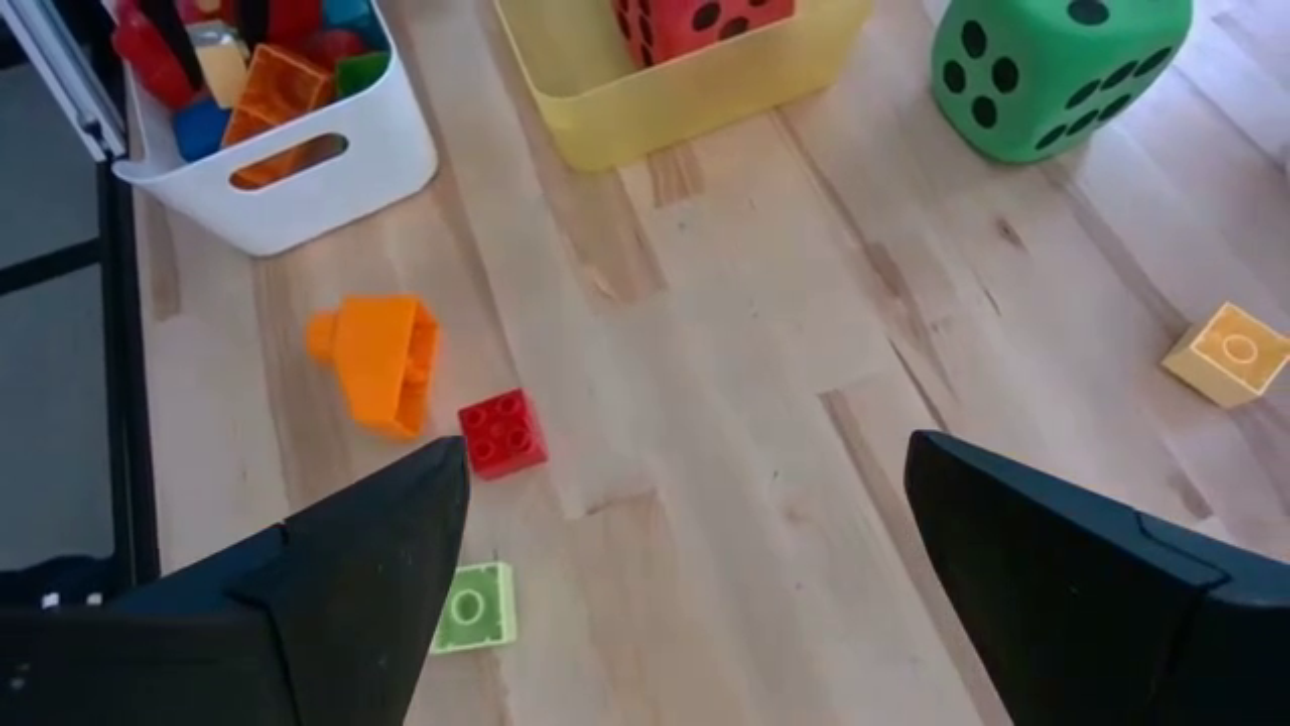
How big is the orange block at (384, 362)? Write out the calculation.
Real span ≈ 5.8 cm
Edges: (309, 350), (433, 371)
Span in pixels = √((433 − 309)² + (371 − 350)²) = 126 px
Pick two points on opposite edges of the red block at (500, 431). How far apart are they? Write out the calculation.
Real span ≈ 3.4 cm
Edges: (490, 400), (513, 471)
Span in pixels = √((513 − 490)² + (471 − 400)²) = 75 px
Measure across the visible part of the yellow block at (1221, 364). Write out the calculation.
Real span ≈ 3.7 cm
Edges: (1203, 392), (1254, 319)
Span in pixels = √((1254 − 1203)² + (392 − 319)²) = 89 px
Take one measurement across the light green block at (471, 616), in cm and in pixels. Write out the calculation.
Real span ≈ 3.1 cm
Edges: (467, 567), (475, 647)
Span in pixels = √((475 − 467)² + (647 − 567)²) = 80 px
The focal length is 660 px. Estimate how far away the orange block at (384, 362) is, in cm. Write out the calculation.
Distance from the camera = focal length × real span ÷ span in pixels = 660 × 5.8 ÷ 126 = 30.4 cm
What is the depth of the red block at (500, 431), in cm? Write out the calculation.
Distance from the camera = focal length × real span ÷ span in pixels = 660 × 3.4 ÷ 75 = 29.9 cm
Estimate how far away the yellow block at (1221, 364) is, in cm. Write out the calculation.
Distance from the camera = focal length × real span ÷ span in pixels = 660 × 3.7 ÷ 89 = 27.4 cm
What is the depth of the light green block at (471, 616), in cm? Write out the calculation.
Distance from the camera = focal length × real span ÷ span in pixels = 660 × 3.1 ÷ 80 = 25.6 cm
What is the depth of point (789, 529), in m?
0.289
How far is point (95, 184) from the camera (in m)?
0.395
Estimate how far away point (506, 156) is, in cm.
37.7
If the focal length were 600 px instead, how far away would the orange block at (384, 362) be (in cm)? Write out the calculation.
Distance from the camera = focal length × real span ÷ span in pixels = 600 × 5.8 ÷ 126 = 27.6 cm
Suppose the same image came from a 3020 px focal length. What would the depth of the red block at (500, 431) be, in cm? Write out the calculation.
Distance from the camera = focal length × real span ÷ span in pixels = 3020 × 3.4 ÷ 75 = 136.9 cm
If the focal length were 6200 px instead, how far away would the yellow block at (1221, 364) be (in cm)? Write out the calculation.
Distance from the camera = focal length × real span ÷ span in pixels = 6200 × 3.7 ÷ 89 = 257.8 cm
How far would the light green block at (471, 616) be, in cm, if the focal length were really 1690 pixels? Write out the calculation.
Distance from the camera = focal length × real span ÷ span in pixels = 1690 × 3.1 ÷ 80 = 65.5 cm
